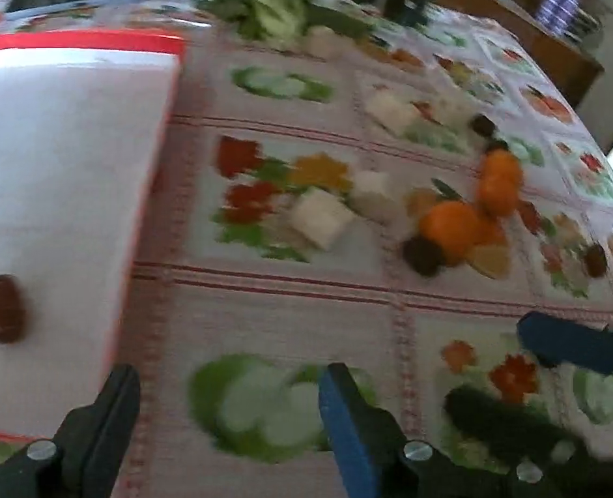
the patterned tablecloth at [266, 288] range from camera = 8 in
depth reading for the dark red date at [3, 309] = 5 in
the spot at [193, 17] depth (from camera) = 14 in
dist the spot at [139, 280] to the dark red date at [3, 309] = 3 in
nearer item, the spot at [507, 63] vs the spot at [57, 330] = the spot at [57, 330]
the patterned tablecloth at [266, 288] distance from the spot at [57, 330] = 4 in
